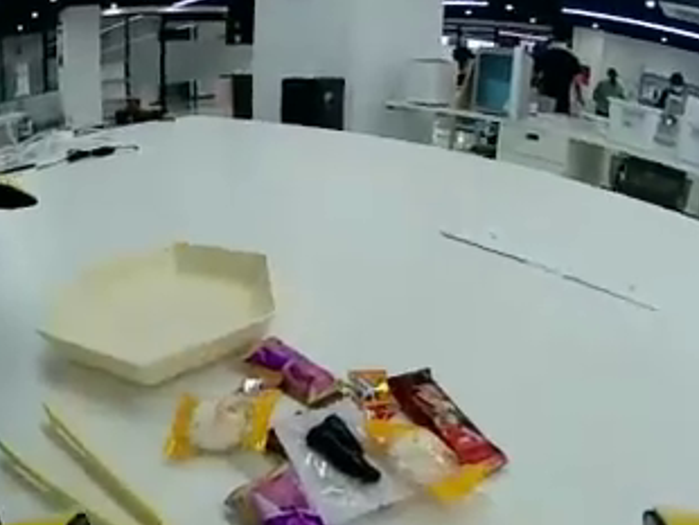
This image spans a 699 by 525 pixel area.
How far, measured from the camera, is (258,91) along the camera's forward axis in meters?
3.490

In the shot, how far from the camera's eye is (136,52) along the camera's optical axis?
224.20 inches

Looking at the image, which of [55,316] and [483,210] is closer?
[55,316]

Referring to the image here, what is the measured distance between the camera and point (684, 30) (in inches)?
187.53

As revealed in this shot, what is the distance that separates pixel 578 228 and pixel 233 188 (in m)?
0.589

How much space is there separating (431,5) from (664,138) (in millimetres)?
2099

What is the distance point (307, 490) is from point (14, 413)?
0.234 m

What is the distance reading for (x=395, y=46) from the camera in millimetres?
3150

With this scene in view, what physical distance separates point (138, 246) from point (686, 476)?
2.034 feet

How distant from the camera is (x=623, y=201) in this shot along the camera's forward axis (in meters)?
0.921

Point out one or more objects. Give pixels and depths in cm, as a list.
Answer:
- packets (341, 442): 25.4 cm
- tray (161, 307): 41.6 cm

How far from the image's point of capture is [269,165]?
988 mm

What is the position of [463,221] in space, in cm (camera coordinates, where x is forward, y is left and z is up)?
(68.8, -16.7, 6.2)

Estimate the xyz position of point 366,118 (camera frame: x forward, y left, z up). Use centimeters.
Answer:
(315.8, -10.9, 99.3)

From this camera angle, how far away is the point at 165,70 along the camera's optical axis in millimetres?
5777

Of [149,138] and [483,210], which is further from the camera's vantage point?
[149,138]

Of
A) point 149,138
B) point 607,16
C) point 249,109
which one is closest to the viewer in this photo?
point 149,138

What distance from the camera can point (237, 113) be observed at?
12.707ft
